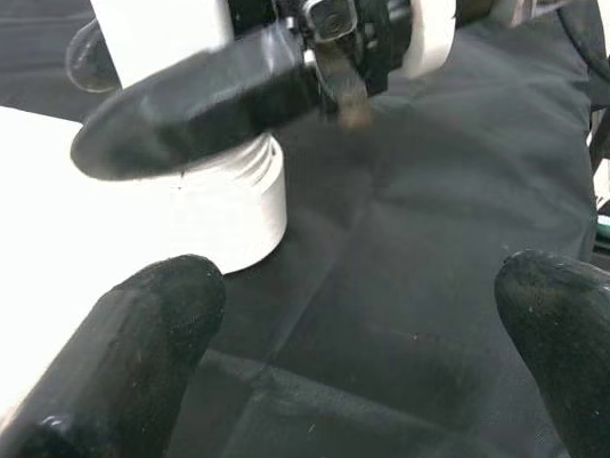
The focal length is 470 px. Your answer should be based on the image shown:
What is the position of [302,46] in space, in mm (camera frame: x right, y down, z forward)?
(-1, -43, 110)

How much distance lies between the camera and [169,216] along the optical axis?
14.5 cm

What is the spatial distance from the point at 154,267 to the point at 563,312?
0.074 metres

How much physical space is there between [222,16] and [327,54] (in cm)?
2.7

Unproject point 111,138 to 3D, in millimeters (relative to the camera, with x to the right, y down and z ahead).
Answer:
(-45, -21, 109)

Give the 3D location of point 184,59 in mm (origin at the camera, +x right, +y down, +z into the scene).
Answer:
(-28, -39, 110)

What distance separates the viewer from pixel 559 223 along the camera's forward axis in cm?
18.7

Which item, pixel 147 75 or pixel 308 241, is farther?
pixel 308 241

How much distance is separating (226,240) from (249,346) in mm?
36

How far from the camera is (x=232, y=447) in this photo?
0.418 ft

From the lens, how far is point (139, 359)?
0.207ft

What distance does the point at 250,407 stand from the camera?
137 millimetres

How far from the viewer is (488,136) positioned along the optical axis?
0.759ft

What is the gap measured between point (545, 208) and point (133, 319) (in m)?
0.181

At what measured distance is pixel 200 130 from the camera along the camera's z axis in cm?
12.6

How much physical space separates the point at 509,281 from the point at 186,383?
64 mm

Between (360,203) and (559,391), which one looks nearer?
(559,391)

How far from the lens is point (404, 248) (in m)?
0.183

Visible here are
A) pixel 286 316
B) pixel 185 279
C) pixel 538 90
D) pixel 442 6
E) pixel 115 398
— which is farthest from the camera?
pixel 538 90

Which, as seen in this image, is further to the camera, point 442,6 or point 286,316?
point 286,316

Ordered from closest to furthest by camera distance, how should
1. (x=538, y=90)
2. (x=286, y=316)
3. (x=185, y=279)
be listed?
(x=185, y=279) → (x=286, y=316) → (x=538, y=90)

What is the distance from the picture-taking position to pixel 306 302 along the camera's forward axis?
0.165m

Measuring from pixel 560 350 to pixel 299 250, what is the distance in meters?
0.117
